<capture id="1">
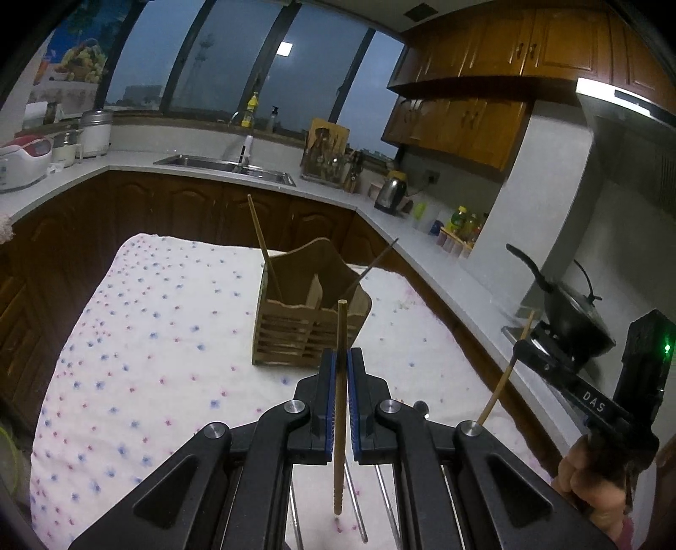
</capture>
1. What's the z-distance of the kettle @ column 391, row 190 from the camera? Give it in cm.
Approximately 168.8 centimeters.
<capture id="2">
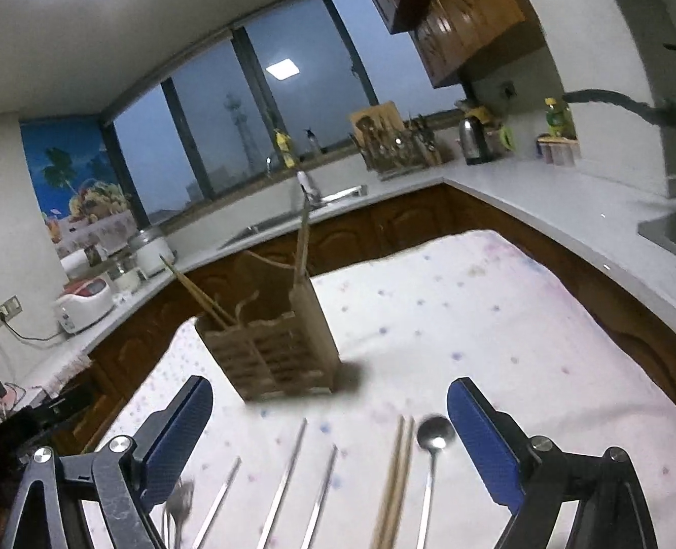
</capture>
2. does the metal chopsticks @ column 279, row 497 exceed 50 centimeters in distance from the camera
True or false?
False.
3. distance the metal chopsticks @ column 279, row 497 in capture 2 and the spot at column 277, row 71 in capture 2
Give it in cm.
Approximately 216.2 centimeters.
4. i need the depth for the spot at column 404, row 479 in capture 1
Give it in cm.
Approximately 5.0 centimeters.
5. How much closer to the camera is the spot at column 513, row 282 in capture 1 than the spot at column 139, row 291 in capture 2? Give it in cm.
45.7 centimeters.
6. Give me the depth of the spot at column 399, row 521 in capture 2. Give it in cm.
Approximately 17.7 centimeters.
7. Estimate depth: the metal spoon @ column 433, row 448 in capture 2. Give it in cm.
Approximately 22.5 centimeters.
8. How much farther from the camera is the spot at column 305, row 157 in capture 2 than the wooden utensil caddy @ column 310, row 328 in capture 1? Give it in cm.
146.4 centimeters.
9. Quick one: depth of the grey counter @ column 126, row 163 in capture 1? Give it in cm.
Approximately 105.4 centimeters.
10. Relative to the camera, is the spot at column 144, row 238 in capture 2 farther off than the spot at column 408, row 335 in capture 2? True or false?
True.
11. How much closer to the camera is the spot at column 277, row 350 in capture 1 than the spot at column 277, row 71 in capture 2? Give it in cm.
129.7 centimeters.
